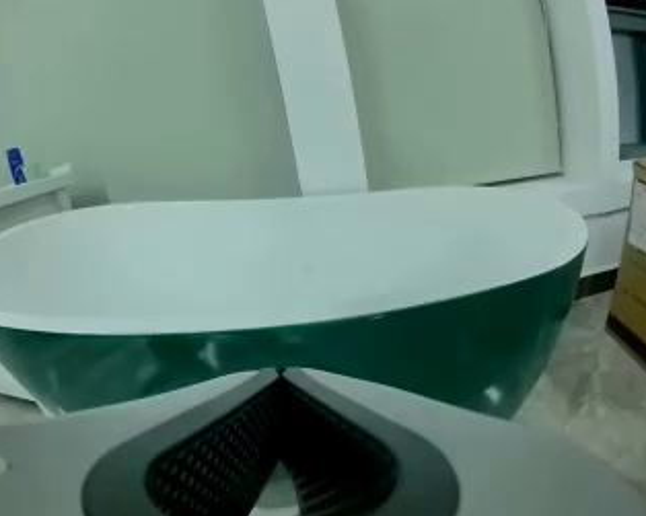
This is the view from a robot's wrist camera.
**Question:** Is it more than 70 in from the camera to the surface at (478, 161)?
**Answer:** no

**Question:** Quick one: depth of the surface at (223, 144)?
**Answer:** It's 38.1 in away.

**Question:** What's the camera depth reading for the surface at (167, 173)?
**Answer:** Looks like 39.6 in.

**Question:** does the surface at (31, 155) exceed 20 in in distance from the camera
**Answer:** yes

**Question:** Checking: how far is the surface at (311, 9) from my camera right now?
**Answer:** 26.4 in, roughly.

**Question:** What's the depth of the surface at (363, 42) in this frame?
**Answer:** About 31.4 in from the camera.

